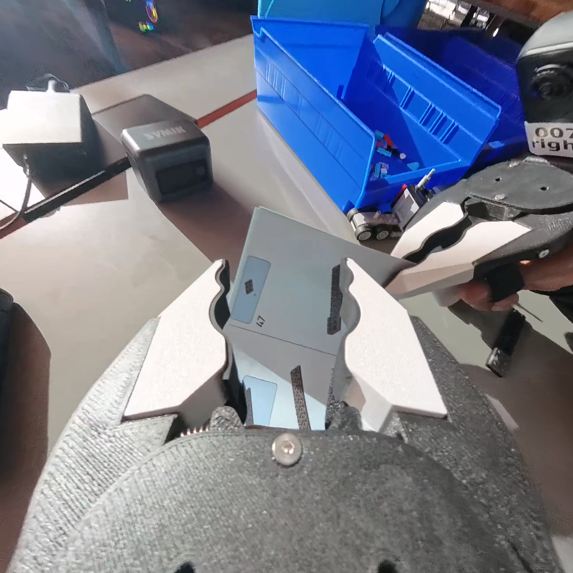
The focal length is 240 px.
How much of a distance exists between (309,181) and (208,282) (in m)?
0.279

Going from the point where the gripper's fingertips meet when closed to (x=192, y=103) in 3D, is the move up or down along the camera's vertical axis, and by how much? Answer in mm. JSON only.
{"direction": "up", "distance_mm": 276}

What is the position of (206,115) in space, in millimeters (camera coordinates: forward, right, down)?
(375, -124, -268)

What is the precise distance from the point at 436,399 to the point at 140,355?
8.7 cm

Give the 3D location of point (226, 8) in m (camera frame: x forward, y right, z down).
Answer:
(3.104, -0.773, -3.594)

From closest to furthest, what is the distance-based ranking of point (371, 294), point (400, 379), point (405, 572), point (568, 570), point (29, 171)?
point (405, 572)
point (400, 379)
point (371, 294)
point (568, 570)
point (29, 171)

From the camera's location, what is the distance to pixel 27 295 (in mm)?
196

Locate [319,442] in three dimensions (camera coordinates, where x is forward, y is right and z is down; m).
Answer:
(0.051, 0.007, 0.033)

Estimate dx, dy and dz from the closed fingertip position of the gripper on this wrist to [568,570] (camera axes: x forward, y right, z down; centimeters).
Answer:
(1.6, 19.8, 21.5)

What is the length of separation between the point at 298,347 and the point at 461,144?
0.368 meters

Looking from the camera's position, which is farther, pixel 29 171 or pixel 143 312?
pixel 29 171

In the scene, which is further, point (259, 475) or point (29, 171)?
point (29, 171)

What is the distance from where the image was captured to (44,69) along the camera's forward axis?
67.57 inches

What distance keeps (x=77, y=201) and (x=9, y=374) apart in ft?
0.572

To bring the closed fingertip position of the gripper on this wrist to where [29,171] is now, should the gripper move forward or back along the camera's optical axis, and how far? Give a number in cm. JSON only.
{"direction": "forward", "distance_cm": 8.8}

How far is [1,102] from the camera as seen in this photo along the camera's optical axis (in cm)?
150.2

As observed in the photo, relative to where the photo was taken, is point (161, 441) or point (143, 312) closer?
point (161, 441)

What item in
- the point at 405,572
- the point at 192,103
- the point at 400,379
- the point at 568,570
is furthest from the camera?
the point at 192,103

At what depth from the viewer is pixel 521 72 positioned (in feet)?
0.467

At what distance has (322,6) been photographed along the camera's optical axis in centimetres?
46.5

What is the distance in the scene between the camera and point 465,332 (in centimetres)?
25.6

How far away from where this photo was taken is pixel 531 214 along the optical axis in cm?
15.8

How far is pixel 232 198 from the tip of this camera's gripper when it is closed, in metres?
0.181

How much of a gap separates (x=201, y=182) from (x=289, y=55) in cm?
18.4

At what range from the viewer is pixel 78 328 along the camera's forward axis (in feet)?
0.626

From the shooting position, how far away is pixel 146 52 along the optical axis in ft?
6.852

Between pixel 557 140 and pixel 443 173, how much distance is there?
17.0cm
